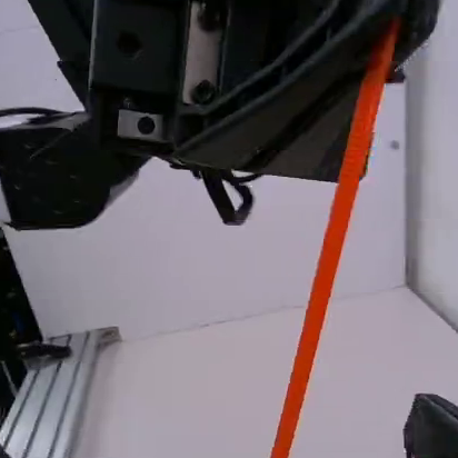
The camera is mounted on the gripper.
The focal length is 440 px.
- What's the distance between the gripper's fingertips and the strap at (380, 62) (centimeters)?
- Roughly 8.2 cm
